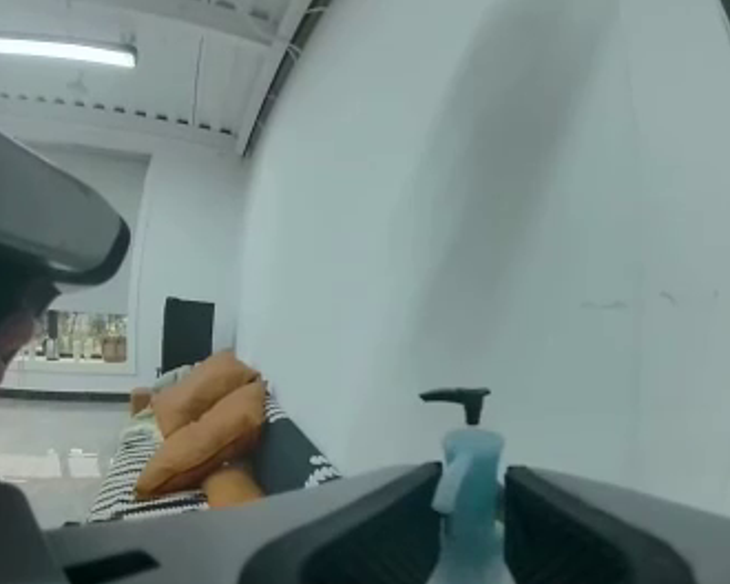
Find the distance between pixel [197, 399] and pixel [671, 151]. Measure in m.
That's roughly 1.769 meters.
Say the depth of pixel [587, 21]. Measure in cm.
It's roughly 24.1 centimeters from the lens.
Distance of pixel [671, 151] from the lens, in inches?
It's 6.7 inches away.
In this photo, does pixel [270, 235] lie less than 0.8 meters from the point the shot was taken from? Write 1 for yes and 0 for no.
0
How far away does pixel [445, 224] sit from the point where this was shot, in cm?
Somewhere near 42.2 centimeters.
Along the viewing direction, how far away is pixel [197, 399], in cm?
I'd say 151.0 centimeters.
